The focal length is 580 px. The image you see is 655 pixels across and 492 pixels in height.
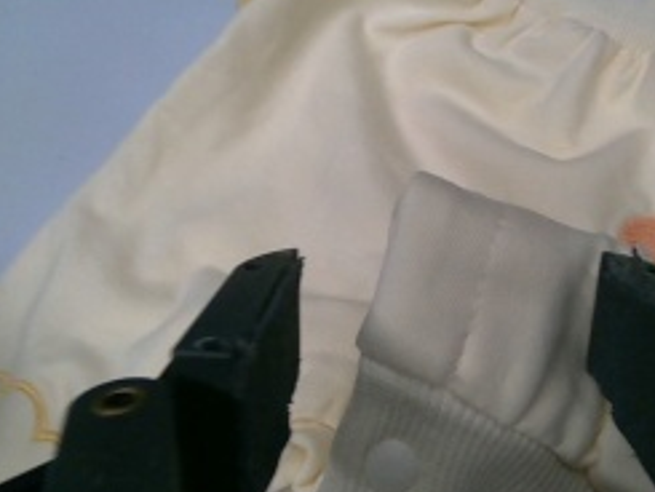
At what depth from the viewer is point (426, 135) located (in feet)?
0.695

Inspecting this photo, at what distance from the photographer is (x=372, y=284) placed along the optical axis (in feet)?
0.582

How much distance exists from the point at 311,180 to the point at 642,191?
11.6 centimetres

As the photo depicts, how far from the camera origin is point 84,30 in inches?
13.19

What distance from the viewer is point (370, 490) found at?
0.105 meters

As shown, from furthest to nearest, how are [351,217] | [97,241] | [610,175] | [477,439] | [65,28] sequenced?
[65,28] → [97,241] → [351,217] → [610,175] → [477,439]

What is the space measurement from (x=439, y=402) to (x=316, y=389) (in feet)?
0.177

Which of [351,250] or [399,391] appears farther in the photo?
[351,250]

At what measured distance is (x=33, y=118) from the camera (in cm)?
30.6

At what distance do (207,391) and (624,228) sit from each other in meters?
0.134

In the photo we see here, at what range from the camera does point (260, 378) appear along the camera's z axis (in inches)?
2.99

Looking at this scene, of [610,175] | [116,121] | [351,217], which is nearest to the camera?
[610,175]

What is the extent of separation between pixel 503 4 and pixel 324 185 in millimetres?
99

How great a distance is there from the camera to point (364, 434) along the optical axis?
106 millimetres

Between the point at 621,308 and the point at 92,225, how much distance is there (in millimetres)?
201

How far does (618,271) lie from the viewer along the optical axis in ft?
0.281

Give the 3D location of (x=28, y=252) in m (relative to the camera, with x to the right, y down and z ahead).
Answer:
(-0.113, 0.003, 0.233)

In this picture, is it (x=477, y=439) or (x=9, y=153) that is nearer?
(x=477, y=439)

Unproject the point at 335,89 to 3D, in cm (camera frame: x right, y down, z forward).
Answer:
(0.4, -6.1, 22.9)

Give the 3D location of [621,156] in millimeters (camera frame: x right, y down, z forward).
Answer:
(94, -29, 176)

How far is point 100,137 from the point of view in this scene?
0.282 m

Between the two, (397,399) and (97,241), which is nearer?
(397,399)

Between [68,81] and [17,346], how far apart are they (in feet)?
0.531
